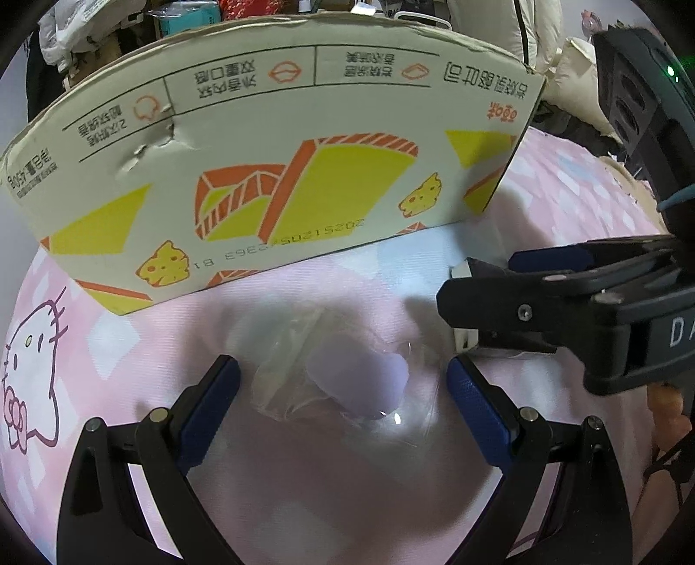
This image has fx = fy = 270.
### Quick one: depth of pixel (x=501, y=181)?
Estimated at 198 mm.

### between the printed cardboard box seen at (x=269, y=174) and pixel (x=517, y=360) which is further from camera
Pixel (x=517, y=360) is deeper.

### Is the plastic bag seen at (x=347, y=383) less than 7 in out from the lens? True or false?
True.

